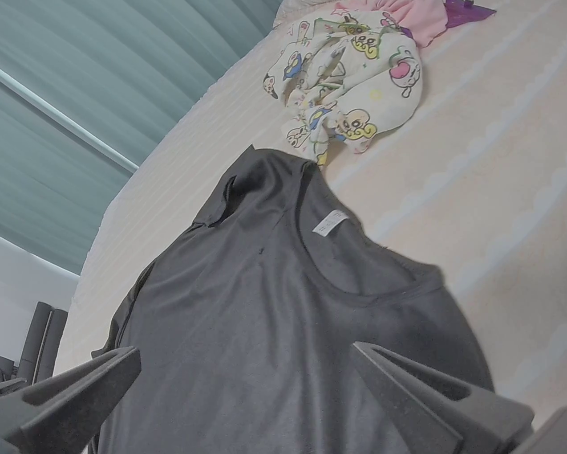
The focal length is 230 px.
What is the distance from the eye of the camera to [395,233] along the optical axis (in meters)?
0.19

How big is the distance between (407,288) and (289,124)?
0.30m

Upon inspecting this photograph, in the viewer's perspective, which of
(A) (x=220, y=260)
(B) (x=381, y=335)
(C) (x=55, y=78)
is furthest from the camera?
(C) (x=55, y=78)

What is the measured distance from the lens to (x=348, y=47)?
24.8 cm

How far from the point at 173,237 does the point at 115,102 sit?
1.39 meters

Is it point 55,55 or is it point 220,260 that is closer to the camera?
point 220,260

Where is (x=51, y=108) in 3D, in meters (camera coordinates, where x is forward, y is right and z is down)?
(0.939, -1.477, -0.823)

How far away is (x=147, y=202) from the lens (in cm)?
67.0

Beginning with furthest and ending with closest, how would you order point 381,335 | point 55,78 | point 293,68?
point 55,78
point 293,68
point 381,335

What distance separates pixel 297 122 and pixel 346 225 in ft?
0.73

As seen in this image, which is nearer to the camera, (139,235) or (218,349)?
(218,349)

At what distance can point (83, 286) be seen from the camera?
0.76m

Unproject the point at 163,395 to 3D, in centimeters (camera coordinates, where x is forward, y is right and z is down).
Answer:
(22.4, -14.4, 21.7)

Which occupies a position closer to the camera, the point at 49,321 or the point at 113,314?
the point at 113,314

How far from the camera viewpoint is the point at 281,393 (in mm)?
165

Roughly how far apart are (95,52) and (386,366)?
1776 mm

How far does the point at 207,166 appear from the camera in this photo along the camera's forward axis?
19.59 inches

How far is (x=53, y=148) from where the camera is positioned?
3.619 feet

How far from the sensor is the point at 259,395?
0.17m

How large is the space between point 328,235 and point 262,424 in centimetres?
18.0

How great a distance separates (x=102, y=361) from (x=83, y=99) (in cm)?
177.5

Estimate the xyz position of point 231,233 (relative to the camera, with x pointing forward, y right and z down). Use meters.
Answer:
(0.296, -0.067, 0.009)

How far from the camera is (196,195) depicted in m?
0.45
